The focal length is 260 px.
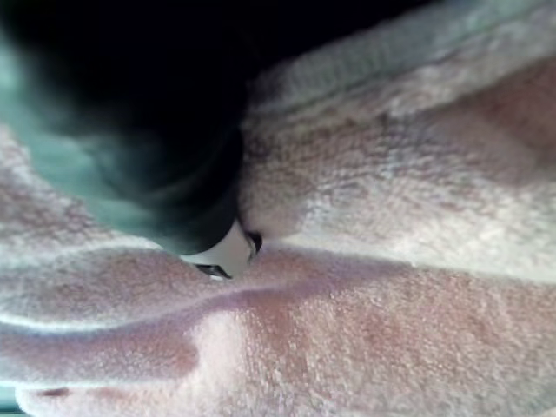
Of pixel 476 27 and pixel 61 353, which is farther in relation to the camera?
pixel 61 353

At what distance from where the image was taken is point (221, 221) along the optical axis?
0.273 feet

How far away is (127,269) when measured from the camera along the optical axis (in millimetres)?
103

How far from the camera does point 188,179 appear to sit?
0.208ft

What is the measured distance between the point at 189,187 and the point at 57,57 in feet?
0.108

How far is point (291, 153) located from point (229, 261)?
0.046 m

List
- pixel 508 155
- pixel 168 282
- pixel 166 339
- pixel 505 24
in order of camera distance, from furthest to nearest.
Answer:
pixel 166 339
pixel 168 282
pixel 508 155
pixel 505 24

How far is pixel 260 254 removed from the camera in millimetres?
114

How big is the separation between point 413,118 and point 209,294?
0.344 ft

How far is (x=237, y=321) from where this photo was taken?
12.5 cm

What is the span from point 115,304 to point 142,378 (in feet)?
0.169

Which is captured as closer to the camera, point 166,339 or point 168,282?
point 168,282

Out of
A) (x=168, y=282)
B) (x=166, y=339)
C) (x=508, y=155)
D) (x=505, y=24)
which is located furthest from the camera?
(x=166, y=339)

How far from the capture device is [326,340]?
0.393 ft

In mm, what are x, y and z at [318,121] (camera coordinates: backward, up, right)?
(-80, 29, 15)

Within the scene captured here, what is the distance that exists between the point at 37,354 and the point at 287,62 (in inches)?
6.61

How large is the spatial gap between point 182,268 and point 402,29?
107 millimetres

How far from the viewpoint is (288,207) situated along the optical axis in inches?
3.91

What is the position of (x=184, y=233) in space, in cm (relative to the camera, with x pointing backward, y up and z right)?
(-7.7, -0.5, -2.5)

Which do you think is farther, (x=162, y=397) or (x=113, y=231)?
(x=162, y=397)

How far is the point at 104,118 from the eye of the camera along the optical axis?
0.156 ft

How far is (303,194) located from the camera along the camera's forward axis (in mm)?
95

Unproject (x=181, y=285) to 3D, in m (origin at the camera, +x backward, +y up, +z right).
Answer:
(-0.112, -0.030, -0.038)
